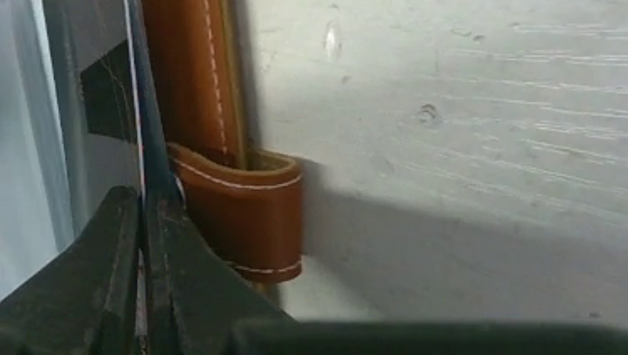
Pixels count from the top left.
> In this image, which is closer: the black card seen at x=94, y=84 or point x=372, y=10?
Point x=372, y=10.
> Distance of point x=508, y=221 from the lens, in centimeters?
12.0cm.
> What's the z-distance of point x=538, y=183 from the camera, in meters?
0.115m.
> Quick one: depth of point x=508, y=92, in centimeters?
11.4cm.
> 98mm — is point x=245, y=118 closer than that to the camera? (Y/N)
N.
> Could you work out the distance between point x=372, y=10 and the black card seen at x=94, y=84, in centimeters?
6.6cm.
